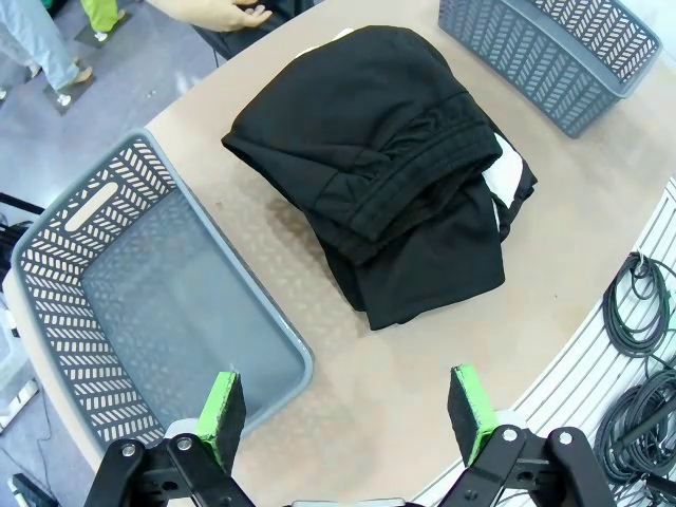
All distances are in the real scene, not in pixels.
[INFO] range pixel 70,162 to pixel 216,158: 158.0cm
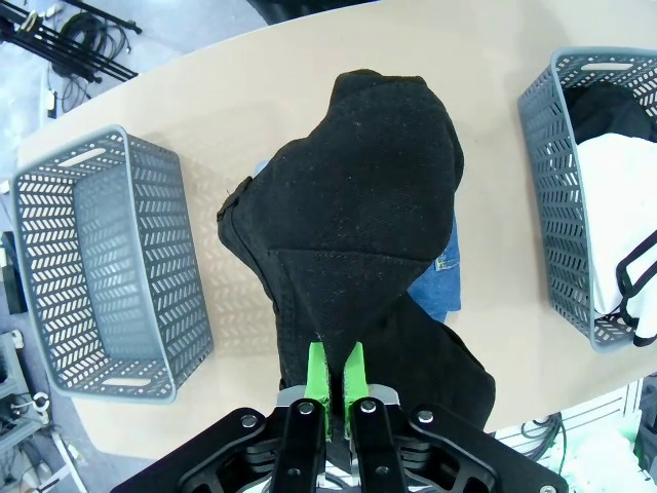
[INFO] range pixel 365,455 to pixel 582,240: 32.5cm
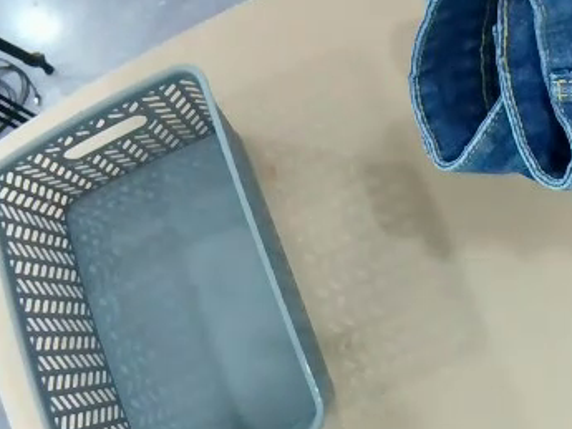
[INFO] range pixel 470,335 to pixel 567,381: 9.9cm
